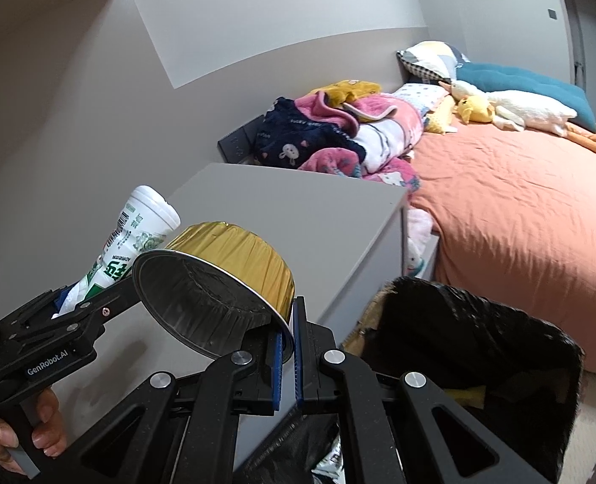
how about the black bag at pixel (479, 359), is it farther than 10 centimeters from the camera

Yes.

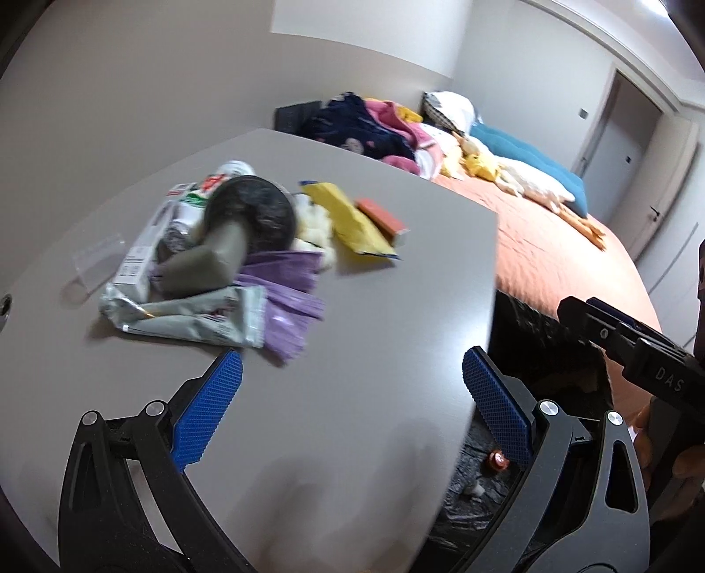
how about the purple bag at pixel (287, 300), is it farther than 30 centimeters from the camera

No.

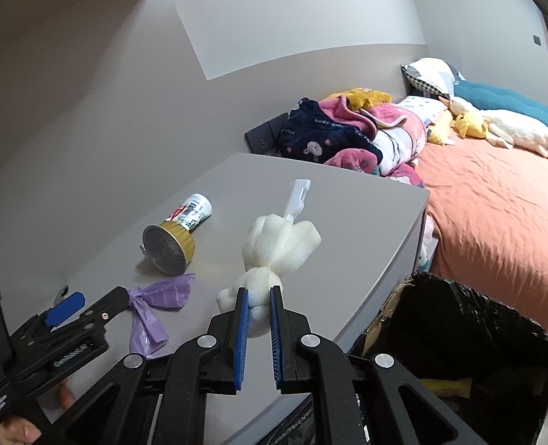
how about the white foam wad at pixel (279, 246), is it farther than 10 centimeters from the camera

Yes.

